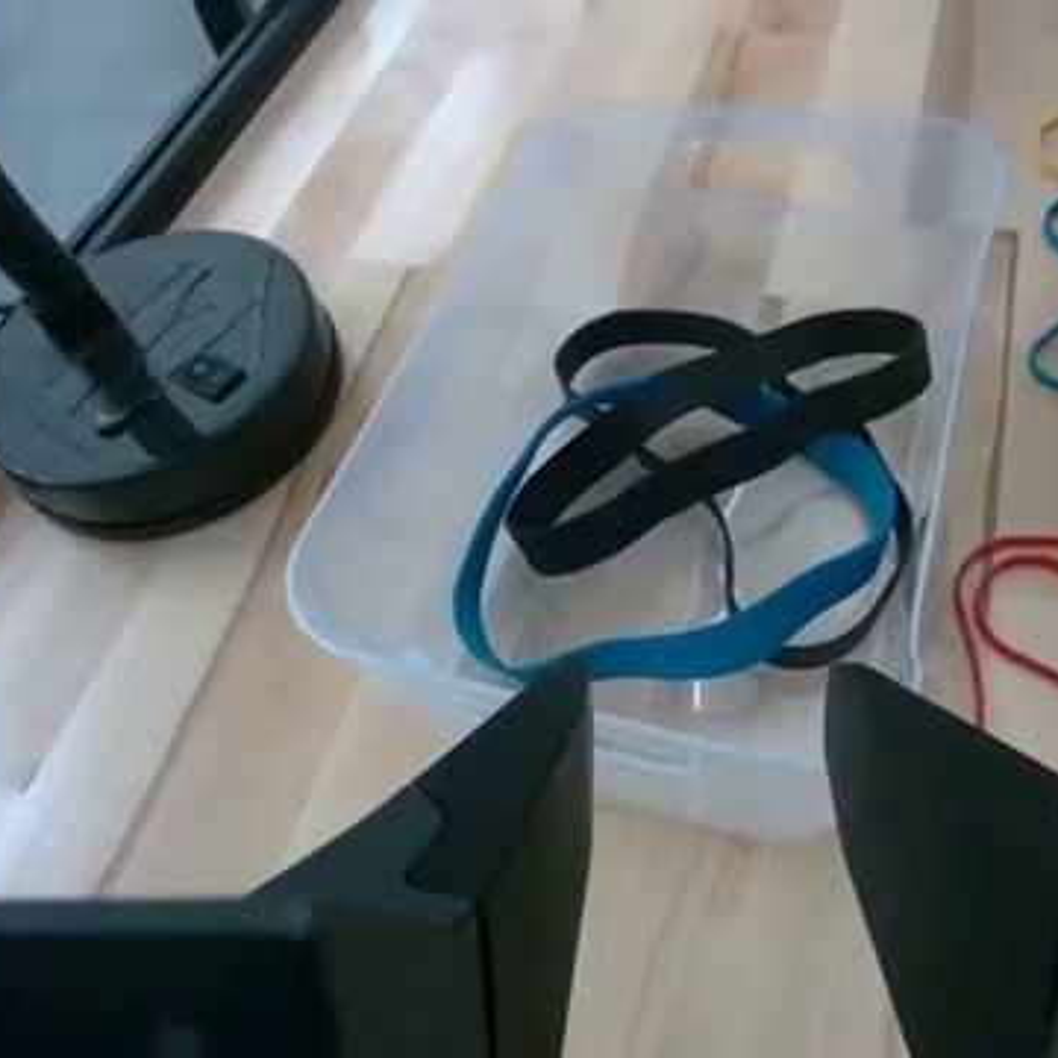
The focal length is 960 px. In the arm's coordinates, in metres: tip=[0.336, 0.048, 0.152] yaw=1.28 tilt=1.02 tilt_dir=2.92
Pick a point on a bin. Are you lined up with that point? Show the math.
Bin: pixel (398, 483)
Where the gripper would land if lowered vertically: (741, 1002)
Error right in the picture ~ -0.106 m
Error up in the picture ~ 0.165 m
Picture right, in the arm's axes = (cos(yaw), sin(yaw)) = (cos(1.28), sin(1.28)) = (0.287, 0.958)
Picture up, in the arm's axes = (-sin(yaw), cos(yaw)) = (-0.958, 0.287)
Move = error right * picture right + error up * picture up = -0.106 * (0.287, 0.958) + 0.165 * (-0.958, 0.287) = (-0.188, -0.054) m
Target = tip + move = (0.336, 0.048) + (-0.188, -0.054) = (0.148, -0.006) m
Distance to move = sqrt((-0.188)**2 + (-0.054)**2) = 0.196 m
Lined up (within 0.02 m)? 0.196 >= 0.02, so no
